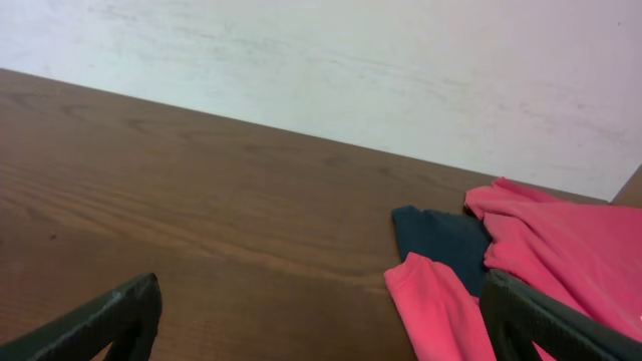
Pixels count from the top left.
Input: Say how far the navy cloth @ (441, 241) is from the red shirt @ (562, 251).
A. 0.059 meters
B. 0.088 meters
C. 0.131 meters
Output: C. 0.131 meters
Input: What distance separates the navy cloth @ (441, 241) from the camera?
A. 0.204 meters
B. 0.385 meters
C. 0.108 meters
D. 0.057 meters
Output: B. 0.385 meters
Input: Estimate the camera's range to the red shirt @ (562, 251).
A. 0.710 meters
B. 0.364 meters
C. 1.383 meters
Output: B. 0.364 meters
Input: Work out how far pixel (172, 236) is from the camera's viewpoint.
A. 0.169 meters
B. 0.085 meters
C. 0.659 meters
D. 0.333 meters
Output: D. 0.333 meters
